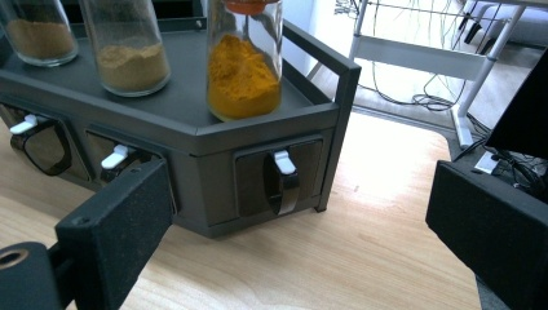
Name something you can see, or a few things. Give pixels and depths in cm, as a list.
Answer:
- orange jar (246, 58): 19.9 cm

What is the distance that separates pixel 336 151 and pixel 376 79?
215.2 cm

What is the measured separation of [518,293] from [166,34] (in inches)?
17.67

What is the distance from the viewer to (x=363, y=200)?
1.092 ft

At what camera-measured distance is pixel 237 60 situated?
0.20 meters

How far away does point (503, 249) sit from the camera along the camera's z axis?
0.224 ft

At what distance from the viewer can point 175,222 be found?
0.913ft

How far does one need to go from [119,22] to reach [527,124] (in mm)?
1462

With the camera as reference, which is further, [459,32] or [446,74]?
[459,32]

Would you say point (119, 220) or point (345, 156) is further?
point (345, 156)

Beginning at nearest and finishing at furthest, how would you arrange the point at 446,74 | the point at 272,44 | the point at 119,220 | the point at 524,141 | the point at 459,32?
the point at 119,220
the point at 272,44
the point at 524,141
the point at 446,74
the point at 459,32

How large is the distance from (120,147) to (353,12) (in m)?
4.19

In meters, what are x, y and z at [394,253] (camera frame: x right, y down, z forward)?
(0.121, 0.097, 0.279)

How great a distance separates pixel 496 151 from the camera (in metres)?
1.43

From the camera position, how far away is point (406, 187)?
355 millimetres

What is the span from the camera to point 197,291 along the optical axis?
0.782ft

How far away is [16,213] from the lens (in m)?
0.29

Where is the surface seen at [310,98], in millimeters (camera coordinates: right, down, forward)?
(36, -55, 271)
